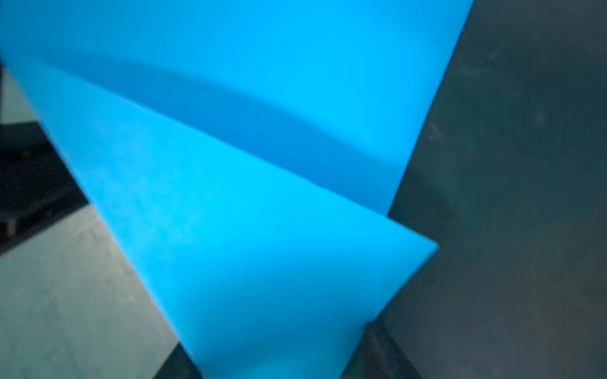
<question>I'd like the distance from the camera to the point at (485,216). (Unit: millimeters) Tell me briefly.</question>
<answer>Roughly 108 mm.</answer>
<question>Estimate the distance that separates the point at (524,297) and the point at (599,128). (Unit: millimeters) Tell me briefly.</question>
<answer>Approximately 53 mm.</answer>
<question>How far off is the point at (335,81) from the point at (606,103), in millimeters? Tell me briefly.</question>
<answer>Close to 82 mm.</answer>
